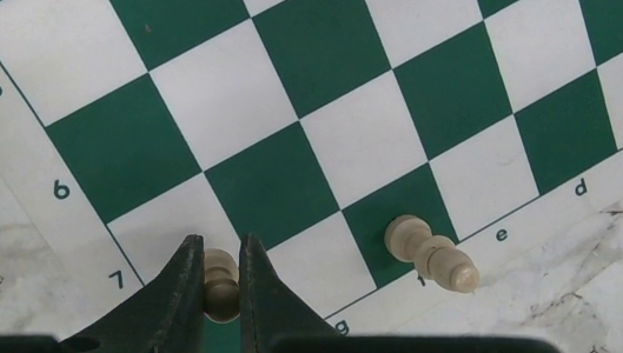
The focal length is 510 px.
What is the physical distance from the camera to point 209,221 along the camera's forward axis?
174 mm

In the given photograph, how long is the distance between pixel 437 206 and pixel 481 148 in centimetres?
2.7

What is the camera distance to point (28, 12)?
0.464 feet

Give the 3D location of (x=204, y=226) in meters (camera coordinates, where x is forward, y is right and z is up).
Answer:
(0.174, -0.037, -0.017)

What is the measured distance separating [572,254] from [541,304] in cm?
2.4

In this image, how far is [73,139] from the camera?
15.4 cm

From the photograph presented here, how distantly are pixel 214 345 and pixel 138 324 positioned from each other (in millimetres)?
113

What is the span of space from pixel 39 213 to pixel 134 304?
88mm

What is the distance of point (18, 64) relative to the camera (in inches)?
5.66

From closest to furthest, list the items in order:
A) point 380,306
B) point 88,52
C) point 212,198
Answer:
point 88,52 → point 212,198 → point 380,306

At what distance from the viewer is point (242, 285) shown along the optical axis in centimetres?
11.0

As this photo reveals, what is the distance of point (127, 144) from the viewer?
6.27 inches

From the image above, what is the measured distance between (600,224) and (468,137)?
0.252 feet

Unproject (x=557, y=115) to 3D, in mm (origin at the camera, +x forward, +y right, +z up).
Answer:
(205, 92, 23)

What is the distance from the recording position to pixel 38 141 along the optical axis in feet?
0.494

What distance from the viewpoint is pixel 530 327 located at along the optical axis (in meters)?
0.229

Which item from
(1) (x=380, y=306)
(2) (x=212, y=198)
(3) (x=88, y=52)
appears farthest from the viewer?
(1) (x=380, y=306)

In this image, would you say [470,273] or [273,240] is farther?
[273,240]

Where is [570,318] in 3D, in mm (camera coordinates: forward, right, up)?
(234, 111, -62)

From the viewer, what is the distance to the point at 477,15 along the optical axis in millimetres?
185

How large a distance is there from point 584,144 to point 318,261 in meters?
0.115

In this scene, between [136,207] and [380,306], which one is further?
[380,306]
